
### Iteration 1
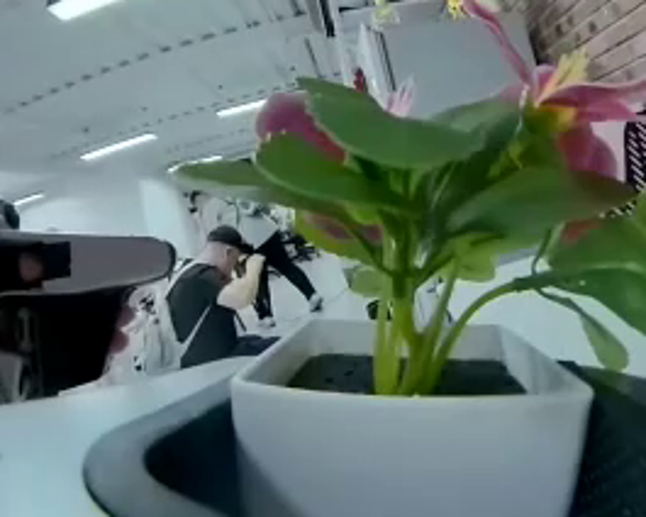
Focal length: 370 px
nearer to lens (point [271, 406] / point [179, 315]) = point [271, 406]

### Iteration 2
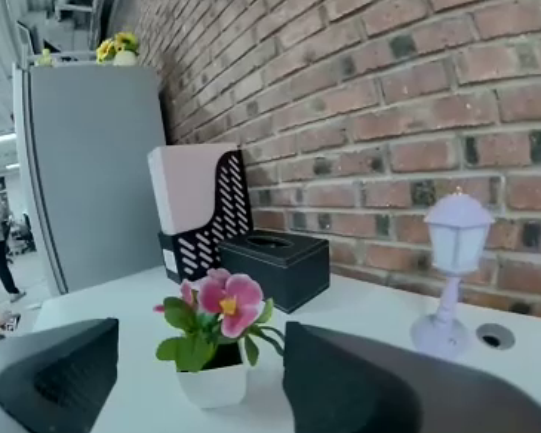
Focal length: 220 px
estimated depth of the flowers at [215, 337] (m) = 0.17
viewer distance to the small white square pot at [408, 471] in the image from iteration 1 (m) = 0.08

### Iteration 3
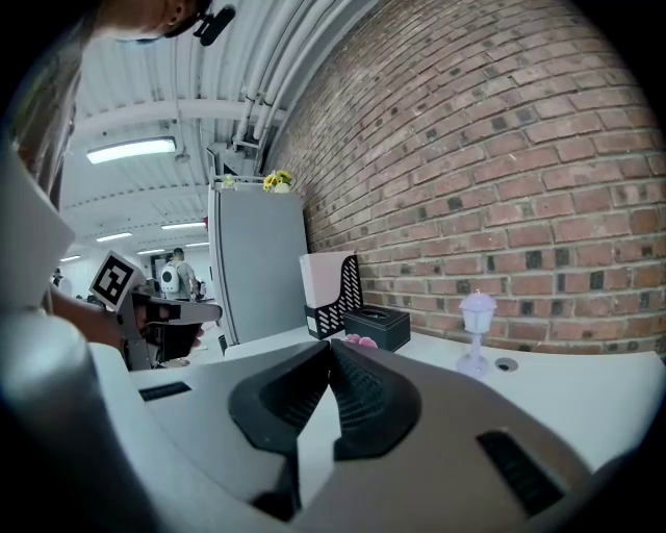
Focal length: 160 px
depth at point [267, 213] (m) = 0.87
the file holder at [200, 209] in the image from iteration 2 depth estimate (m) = 0.53
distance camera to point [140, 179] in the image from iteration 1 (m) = 6.09
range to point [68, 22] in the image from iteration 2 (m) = 1.01
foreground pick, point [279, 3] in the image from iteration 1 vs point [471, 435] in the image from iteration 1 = point [471, 435] in the image from iteration 1
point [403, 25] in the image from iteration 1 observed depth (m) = 0.98
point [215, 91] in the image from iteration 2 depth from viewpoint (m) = 0.64
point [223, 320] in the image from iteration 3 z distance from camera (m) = 0.68
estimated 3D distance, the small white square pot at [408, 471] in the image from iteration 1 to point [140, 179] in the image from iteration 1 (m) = 6.90
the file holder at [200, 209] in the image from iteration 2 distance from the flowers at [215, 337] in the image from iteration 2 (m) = 0.40
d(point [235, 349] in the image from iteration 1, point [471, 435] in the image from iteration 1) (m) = 1.86
